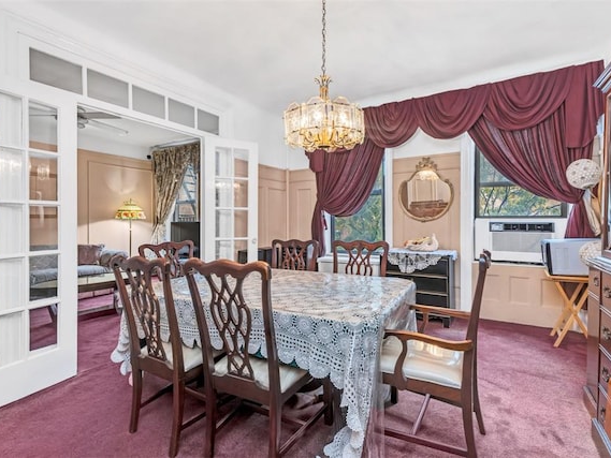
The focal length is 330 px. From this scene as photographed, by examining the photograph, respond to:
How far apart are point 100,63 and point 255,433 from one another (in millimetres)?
3168

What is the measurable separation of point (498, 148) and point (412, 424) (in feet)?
9.63

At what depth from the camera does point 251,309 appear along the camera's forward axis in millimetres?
1719

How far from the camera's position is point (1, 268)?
2.25 metres

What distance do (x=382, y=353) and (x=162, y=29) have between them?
121 inches

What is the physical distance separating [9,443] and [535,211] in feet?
15.4

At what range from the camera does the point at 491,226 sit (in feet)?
12.3

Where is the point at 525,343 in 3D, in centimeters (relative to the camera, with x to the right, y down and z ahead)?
(211, 110, 308)

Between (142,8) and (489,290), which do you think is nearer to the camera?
(142,8)

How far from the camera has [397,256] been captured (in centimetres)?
380

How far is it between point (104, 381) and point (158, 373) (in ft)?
3.52

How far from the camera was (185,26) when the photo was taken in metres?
2.77

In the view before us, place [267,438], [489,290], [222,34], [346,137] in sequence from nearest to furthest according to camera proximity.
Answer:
[267,438] → [346,137] → [222,34] → [489,290]

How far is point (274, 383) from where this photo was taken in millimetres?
1470

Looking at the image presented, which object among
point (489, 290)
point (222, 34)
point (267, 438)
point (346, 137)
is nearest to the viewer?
point (267, 438)

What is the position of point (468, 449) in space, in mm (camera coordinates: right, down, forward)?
(760, 1029, 1506)

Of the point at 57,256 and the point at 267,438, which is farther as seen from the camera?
the point at 57,256

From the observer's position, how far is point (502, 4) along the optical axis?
2.46m

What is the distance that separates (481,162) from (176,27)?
11.3ft

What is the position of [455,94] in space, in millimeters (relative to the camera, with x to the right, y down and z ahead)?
(1721, -1531, 3705)

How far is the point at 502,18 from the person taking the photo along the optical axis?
2.63 meters

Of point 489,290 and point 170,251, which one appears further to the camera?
point 489,290

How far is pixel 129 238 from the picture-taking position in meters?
6.34
